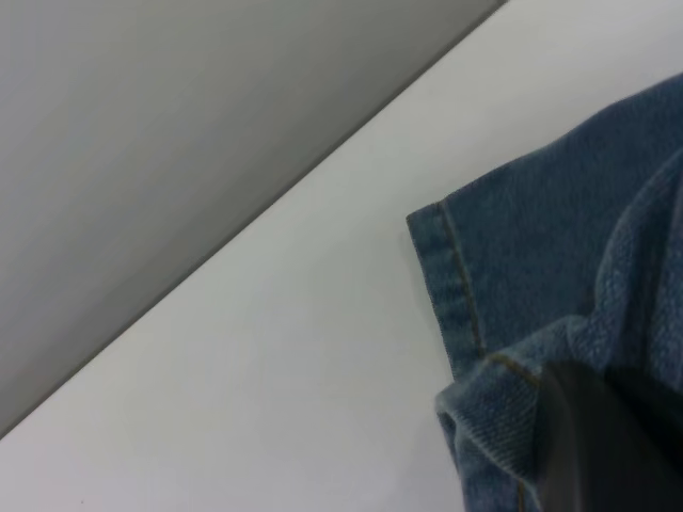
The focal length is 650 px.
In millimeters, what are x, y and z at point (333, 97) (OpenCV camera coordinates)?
(-8, -89, 350)

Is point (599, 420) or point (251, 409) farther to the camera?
point (251, 409)

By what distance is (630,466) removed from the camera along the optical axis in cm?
8.9

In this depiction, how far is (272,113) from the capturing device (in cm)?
34.4

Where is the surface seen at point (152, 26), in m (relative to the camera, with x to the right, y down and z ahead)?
(-0.086, -0.105, 0.291)

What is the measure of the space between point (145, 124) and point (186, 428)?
0.477 feet

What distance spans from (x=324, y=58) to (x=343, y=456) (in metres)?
0.195

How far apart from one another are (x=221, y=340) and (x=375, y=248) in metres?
0.082

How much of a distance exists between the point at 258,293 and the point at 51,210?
0.398 ft

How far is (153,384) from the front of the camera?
304 mm

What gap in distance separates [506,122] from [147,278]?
22.9 centimetres

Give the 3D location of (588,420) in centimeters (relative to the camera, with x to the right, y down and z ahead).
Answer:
(3.7, 2.4, 10.2)

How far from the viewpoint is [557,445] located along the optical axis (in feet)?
0.382

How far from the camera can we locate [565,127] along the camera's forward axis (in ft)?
0.905

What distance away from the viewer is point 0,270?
1.152ft

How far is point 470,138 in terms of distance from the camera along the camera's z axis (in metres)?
0.289

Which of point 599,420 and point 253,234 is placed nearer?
point 599,420

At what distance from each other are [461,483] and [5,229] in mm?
253

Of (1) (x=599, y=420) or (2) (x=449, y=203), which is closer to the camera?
(1) (x=599, y=420)

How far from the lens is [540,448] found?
5.16 inches

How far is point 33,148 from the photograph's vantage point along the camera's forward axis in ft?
1.005
